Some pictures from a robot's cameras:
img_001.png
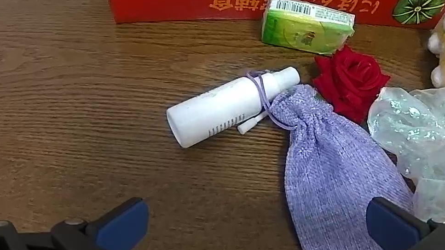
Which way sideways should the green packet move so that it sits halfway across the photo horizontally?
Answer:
left
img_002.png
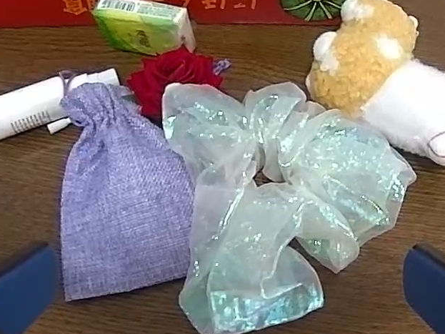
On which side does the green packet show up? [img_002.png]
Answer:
left
